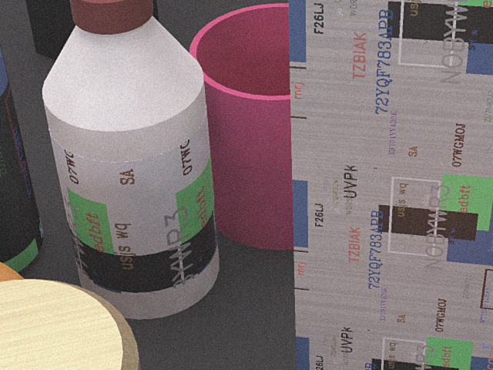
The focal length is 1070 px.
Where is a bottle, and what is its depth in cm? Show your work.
Pixel: (133, 159)
Edges: (56, 164), (210, 150)
Size in pixels = √((210 - 56)² + (164 - 150)²) = 155 px
Actual size ≈ 6.1 cm
Distance = focal length × actual size / size in pixels = 1070 × 6.1 / 155 = 42.1 cm
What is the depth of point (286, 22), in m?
0.50
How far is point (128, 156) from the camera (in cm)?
40.2
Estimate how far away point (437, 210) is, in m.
0.31
